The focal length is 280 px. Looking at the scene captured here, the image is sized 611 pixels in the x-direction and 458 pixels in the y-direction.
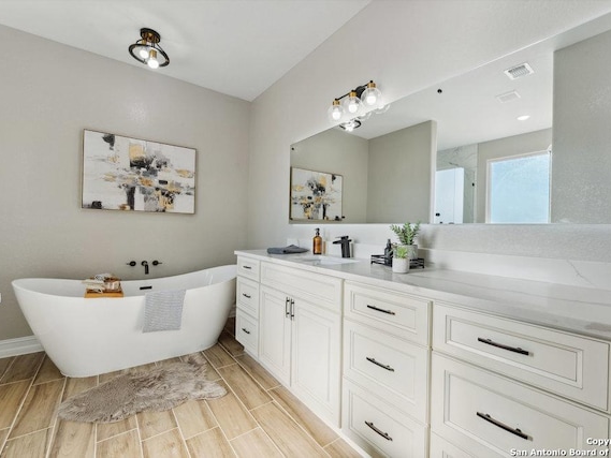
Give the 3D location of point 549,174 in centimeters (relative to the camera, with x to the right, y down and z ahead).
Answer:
(106, -24, 116)

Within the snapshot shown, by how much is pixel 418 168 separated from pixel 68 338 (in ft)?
8.73

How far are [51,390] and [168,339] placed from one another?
0.73 metres

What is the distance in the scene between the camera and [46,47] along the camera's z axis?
2577mm

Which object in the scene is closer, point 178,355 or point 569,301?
point 569,301

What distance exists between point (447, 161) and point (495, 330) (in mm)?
1008

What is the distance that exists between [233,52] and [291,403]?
301 cm

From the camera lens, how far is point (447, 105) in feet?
5.13

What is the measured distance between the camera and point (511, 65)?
1282 millimetres

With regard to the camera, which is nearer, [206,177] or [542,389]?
[542,389]

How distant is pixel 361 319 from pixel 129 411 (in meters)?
1.55

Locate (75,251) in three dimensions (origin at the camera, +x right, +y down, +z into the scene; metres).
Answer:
(-2.16, 0.21, 2.70)

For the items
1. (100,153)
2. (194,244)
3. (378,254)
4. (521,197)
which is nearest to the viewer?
(521,197)

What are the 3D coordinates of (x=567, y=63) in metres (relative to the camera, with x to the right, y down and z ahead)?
(1.11, -0.70, 1.12)

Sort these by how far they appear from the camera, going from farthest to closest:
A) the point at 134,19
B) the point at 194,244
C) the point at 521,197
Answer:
the point at 194,244, the point at 134,19, the point at 521,197

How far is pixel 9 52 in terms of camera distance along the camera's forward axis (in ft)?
8.02

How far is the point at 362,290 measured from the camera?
1.33 metres

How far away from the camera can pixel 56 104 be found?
103 inches

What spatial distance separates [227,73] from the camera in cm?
302

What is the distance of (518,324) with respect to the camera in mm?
820

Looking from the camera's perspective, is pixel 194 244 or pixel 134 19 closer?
pixel 134 19

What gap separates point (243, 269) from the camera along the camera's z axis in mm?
2457

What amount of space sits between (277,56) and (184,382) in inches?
115
